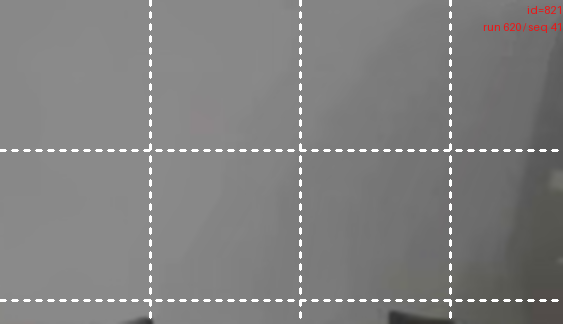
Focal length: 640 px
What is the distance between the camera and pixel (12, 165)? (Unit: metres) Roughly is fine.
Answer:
It's about 0.50 m away.
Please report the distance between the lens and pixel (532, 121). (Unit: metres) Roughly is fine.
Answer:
The camera is 0.64 m from pixel (532, 121).
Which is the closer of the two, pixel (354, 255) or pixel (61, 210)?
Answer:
The nearer one is pixel (61, 210).
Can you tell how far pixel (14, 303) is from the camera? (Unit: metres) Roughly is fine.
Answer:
It's about 0.50 m away.
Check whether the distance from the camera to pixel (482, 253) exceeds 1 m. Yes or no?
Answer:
No.
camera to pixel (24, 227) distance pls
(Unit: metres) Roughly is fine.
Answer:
About 0.50 m.
